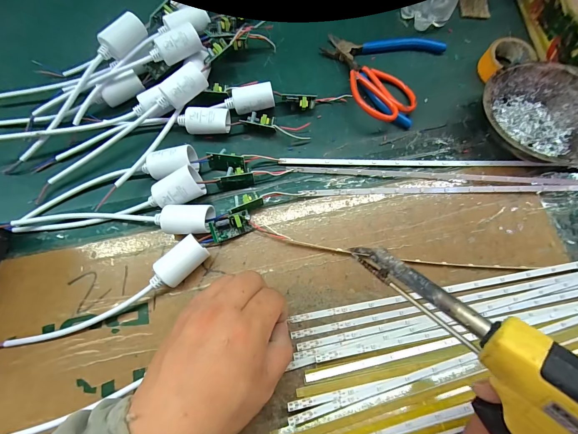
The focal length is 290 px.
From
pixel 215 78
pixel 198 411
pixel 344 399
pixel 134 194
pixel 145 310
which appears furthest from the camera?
pixel 215 78

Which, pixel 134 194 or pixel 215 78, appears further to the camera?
pixel 215 78

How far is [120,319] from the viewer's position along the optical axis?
0.851ft

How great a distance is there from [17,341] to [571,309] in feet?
1.617

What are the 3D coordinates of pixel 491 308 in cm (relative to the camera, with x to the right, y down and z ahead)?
(18.4, 8.3, 26.5)

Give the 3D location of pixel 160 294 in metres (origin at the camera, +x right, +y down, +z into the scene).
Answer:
(-0.118, 0.071, 0.268)

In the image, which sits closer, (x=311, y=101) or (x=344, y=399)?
(x=344, y=399)

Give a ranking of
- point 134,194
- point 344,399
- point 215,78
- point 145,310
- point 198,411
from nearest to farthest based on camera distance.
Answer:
point 198,411
point 344,399
point 145,310
point 134,194
point 215,78

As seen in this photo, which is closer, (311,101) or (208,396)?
(208,396)

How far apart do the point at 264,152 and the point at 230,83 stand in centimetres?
10.1

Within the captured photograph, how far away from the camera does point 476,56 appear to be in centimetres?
36.4

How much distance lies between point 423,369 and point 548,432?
97 mm

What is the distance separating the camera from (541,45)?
366 mm

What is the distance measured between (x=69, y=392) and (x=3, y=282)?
121 mm

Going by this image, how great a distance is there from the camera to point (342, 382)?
0.800ft

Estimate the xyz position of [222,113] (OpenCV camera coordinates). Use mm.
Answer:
(-70, -109, 307)

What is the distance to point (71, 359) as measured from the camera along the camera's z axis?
249 millimetres

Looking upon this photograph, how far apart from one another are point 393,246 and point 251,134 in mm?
193

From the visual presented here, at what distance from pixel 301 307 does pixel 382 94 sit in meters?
0.243

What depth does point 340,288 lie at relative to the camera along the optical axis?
272 millimetres

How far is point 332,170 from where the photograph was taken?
1.010 ft

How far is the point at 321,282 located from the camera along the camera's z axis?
0.274 meters

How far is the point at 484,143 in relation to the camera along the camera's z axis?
0.328m
